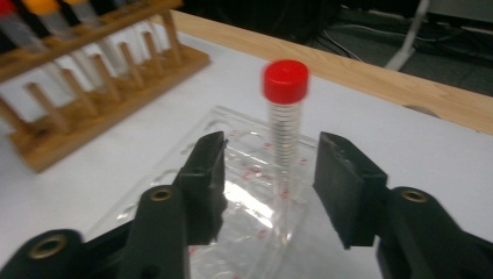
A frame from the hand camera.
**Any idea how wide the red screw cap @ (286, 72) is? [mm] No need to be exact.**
18 millimeters

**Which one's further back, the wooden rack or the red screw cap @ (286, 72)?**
The wooden rack

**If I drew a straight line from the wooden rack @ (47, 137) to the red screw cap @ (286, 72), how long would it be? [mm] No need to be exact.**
270 millimeters

